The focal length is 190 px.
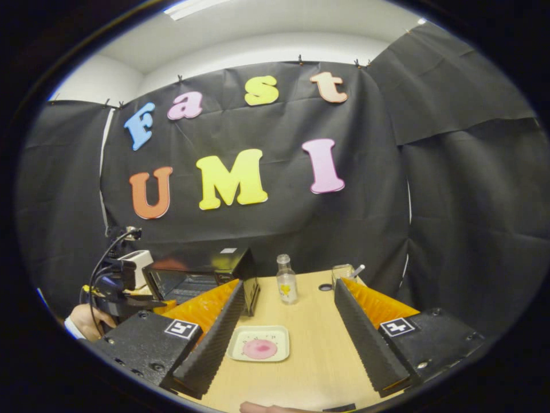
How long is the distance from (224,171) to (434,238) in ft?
3.488

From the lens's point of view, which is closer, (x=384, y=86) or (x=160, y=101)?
(x=384, y=86)

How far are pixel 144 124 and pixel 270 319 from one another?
1.334m

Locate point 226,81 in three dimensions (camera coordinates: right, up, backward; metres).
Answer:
(-0.309, 0.854, -0.834)

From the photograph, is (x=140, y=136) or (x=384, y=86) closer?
(x=384, y=86)

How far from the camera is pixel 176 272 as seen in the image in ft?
1.407

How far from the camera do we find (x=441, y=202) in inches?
21.35

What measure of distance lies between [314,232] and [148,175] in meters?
0.961

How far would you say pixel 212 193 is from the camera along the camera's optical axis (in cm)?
87.2

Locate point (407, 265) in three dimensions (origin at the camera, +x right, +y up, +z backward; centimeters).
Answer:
(72.5, -36.8, -77.7)

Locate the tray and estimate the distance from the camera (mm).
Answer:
(259, 334), 352 mm

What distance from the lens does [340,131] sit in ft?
2.697

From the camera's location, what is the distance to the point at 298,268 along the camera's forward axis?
839 millimetres

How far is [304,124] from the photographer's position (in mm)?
847

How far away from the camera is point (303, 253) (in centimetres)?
83.8

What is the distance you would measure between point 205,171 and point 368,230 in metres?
0.862

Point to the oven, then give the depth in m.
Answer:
(199,275), 0.418 m

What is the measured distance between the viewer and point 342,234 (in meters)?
0.826
